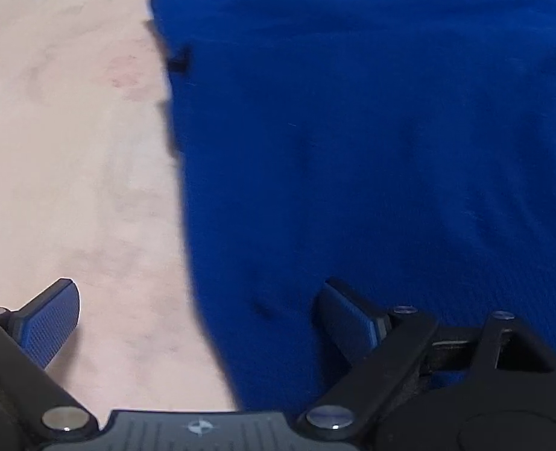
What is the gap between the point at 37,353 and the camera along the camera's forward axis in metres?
0.100

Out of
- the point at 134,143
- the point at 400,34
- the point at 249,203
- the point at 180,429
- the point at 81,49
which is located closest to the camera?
the point at 180,429

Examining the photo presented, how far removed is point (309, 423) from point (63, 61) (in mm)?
317

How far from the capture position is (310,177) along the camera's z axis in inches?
7.41

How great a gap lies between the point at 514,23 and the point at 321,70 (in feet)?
0.544

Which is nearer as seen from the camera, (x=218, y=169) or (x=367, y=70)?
(x=218, y=169)

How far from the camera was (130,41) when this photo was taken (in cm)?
30.1

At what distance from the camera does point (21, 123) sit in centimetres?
24.1

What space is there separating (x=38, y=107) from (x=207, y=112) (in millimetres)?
123

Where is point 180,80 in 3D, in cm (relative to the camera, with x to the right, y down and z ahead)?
(-5.3, -8.0, 23.4)

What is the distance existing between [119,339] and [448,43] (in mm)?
249

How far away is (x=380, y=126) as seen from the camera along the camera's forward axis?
0.207 m

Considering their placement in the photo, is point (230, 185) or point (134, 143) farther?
point (134, 143)

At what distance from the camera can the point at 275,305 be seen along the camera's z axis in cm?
15.3

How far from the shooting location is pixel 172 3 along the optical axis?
299mm

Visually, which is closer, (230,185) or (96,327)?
(96,327)

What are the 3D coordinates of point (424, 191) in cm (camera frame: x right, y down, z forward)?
(6.1, -1.3, 17.9)

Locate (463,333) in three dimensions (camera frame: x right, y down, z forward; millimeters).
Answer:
(45, 27, 101)

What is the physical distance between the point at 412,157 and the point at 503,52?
4.75 inches

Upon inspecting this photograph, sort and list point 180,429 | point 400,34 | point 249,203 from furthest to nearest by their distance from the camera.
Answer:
point 400,34, point 249,203, point 180,429

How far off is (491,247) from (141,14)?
0.319 meters

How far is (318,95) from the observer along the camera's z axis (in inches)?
8.87

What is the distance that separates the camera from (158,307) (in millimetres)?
158
